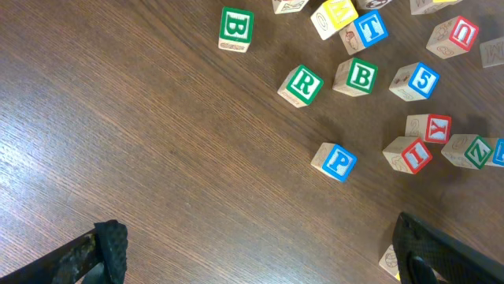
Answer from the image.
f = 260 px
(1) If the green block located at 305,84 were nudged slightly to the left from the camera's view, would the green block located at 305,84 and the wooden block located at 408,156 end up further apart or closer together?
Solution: Further apart.
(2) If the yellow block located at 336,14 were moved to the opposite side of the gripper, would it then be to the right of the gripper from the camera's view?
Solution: No.
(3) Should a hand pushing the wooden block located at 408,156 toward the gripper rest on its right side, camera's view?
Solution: Yes.
